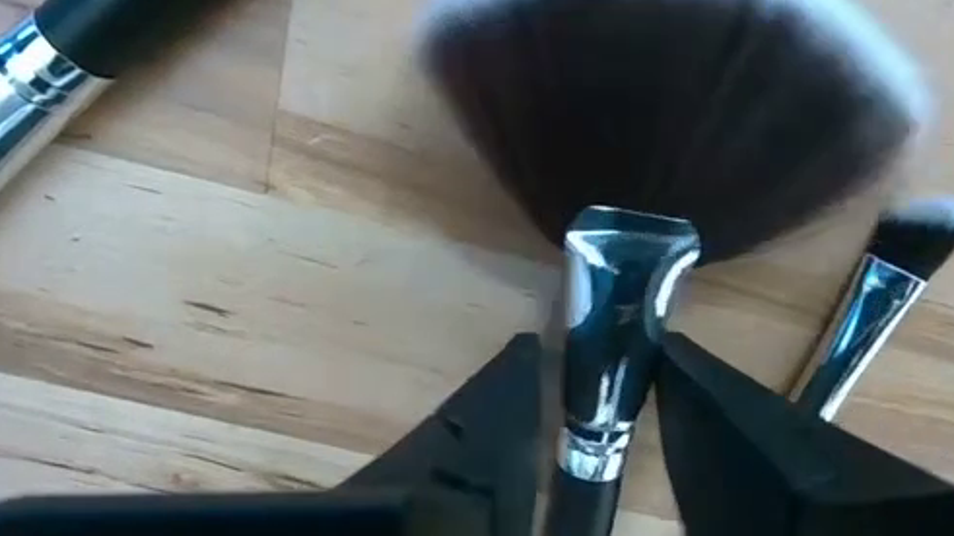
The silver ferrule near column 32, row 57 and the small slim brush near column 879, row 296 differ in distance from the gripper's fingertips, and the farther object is the silver ferrule.
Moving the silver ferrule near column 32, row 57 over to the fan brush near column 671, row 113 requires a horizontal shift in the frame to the right.
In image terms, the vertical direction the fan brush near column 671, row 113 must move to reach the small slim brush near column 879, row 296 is down.
